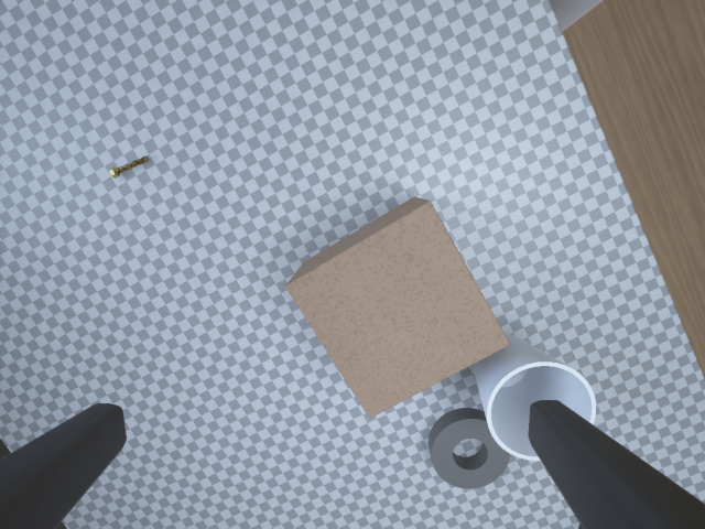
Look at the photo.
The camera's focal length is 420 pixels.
how far away is the box at x=397, y=306 from the camera in this shot
285mm
So is the cup at x=527, y=391 further from the camera than 700mm, would you say? (Y/N)
N
Tell me whether the bolt at x=127, y=166 is closer to the camera than the spot at pixel x=333, y=273. (Y/N)
N
Give the depth of the spot at pixel x=54, y=298 relative to the camera.
387mm
How far away does the spot at pixel x=413, y=174 sit from the point where this was shot?
357mm
Find the distance between the spot at pixel x=550, y=489 and the camera.
410mm
